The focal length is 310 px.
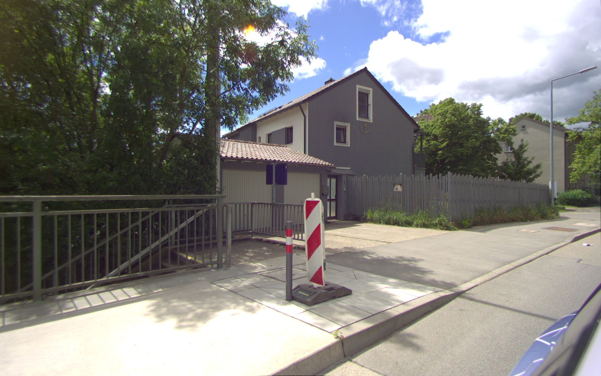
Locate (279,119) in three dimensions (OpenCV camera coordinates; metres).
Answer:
(-1.09, -4.01, 20.09)

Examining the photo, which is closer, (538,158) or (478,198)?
(478,198)

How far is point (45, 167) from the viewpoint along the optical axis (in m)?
6.23

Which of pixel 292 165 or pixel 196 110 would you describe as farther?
pixel 292 165

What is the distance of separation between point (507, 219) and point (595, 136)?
106 feet

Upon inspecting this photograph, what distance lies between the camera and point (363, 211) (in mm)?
14461

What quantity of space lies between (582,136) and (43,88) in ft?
193

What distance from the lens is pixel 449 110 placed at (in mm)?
40927

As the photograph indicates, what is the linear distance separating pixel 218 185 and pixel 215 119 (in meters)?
2.28

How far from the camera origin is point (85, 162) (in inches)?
255

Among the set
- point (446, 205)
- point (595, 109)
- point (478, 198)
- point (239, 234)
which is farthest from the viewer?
point (595, 109)

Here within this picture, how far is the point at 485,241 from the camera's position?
28.3 feet

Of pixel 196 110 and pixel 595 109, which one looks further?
pixel 595 109

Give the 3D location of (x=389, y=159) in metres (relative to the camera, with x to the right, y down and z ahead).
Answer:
(6.22, -1.60, 20.70)

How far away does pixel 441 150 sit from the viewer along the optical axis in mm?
39083

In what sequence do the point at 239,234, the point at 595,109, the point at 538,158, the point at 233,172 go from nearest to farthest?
the point at 239,234
the point at 233,172
the point at 595,109
the point at 538,158

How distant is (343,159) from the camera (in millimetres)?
18536

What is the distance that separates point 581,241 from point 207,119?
11.5m

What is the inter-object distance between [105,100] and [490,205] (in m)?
14.2

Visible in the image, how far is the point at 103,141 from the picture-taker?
6249 mm

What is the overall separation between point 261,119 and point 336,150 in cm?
648

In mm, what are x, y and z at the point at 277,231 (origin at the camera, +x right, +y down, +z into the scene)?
(-655, 1556, 10813)

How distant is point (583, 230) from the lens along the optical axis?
37.2 feet
